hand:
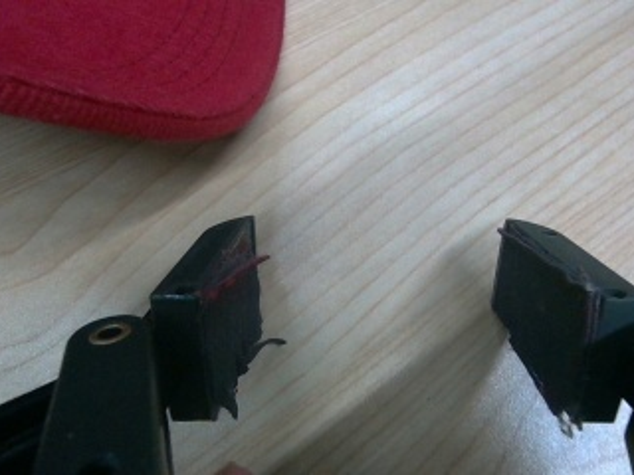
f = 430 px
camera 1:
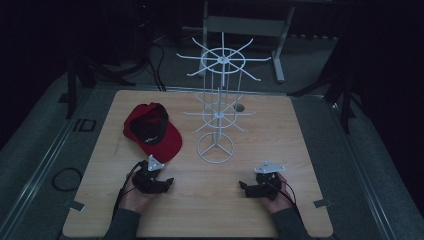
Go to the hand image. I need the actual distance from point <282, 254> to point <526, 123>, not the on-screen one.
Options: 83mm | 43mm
83mm
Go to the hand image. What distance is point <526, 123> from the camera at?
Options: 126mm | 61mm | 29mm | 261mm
126mm
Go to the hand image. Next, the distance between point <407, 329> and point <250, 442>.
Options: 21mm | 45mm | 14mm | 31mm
45mm
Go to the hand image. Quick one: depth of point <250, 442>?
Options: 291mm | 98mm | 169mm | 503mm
98mm
